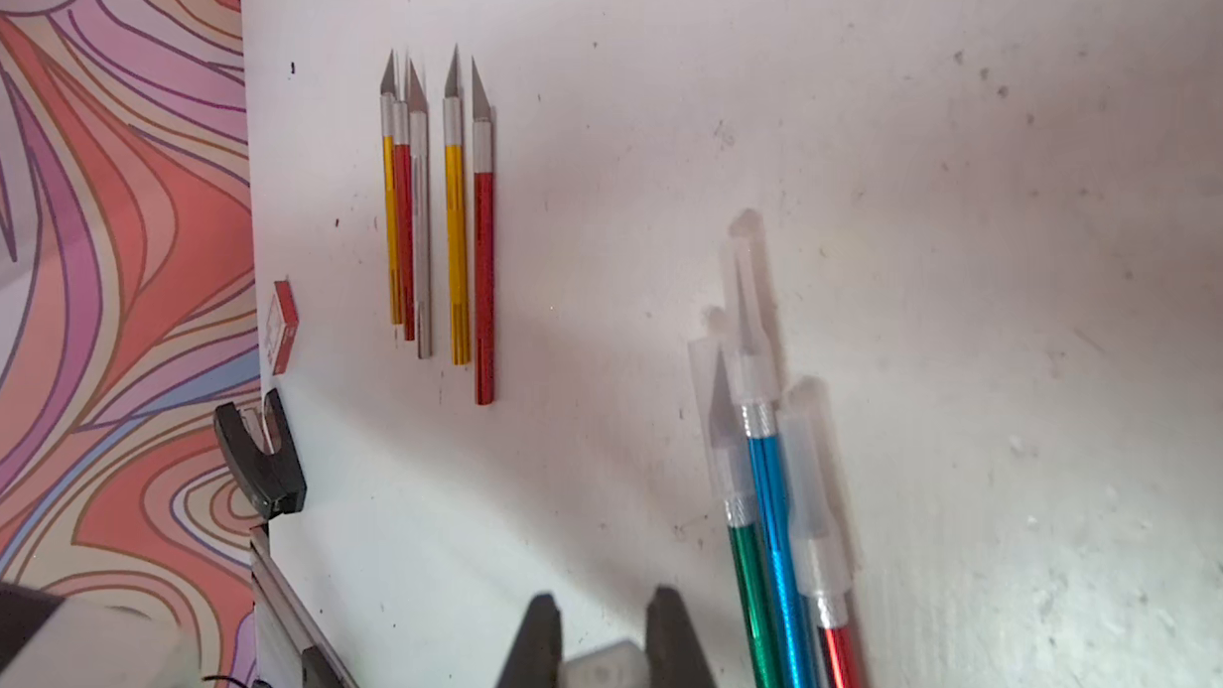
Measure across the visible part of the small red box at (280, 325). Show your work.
True size ≈ 7.5 cm
Edges: (271, 375), (288, 283)
Size in pixels = sqrt((288 - 271)^2 + (375 - 283)^2) = 94 px
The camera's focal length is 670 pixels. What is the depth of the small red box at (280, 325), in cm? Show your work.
Depth = focal length * true size / size in pixels = 670 * 7.5 / 94 = 53.5 cm
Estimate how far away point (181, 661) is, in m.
0.11
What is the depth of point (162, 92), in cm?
62.9
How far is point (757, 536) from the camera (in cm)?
18.4
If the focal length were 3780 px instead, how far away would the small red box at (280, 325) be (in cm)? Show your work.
Depth = focal length * true size / size in pixels = 3780 * 7.5 / 94 = 301.6 cm
